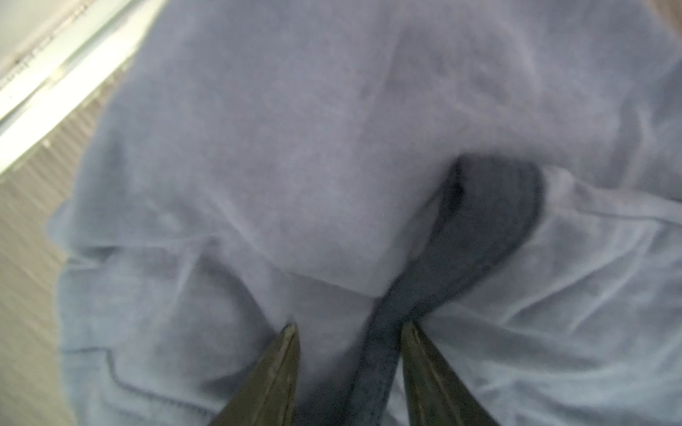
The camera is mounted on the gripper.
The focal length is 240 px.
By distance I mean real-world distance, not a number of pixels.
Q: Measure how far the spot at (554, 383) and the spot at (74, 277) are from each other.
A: ~18.8cm
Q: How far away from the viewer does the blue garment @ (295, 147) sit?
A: ~8.4cm
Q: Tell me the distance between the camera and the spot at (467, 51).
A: ~8.7cm
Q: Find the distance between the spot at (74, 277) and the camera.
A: ~8.6cm
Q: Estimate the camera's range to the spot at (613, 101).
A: ~8.9cm
